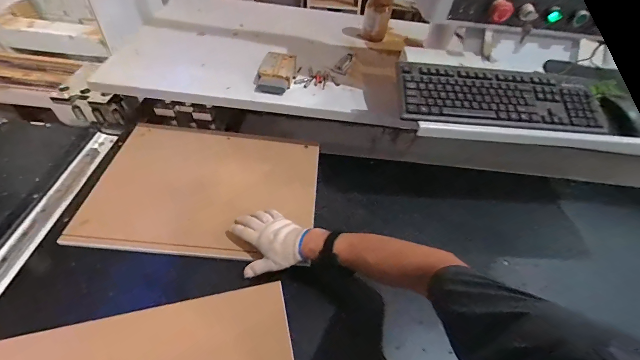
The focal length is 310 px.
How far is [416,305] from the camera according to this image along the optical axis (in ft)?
2.032

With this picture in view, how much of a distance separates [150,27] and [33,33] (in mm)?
728

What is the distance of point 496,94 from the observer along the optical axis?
2.094 feet

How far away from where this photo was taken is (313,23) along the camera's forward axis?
1063mm

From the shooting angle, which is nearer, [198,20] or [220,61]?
[220,61]

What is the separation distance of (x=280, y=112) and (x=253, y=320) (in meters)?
0.485

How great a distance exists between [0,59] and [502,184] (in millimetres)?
1816

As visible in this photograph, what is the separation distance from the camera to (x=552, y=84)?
2.204 ft

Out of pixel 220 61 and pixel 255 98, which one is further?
pixel 220 61

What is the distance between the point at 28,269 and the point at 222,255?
36.7 centimetres

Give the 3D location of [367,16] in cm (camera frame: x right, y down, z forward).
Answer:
(15.4, -52.7, 98.8)

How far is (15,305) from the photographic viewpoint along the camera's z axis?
55.5cm

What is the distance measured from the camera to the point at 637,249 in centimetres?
73.8

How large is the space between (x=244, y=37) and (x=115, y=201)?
0.611 m

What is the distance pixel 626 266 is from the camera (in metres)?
0.727

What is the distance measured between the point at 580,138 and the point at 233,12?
104.0cm

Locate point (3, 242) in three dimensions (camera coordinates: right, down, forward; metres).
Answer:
(-0.656, 0.129, 0.636)

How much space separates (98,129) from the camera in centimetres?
87.3

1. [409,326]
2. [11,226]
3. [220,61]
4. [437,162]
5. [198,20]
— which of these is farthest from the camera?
[437,162]

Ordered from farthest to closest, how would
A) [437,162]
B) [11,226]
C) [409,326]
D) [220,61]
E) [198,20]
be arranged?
[437,162]
[198,20]
[220,61]
[11,226]
[409,326]

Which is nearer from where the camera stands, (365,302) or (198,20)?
(365,302)

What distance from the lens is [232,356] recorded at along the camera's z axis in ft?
1.468

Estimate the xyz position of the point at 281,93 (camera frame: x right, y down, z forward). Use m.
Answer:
(-0.098, -0.221, 0.785)
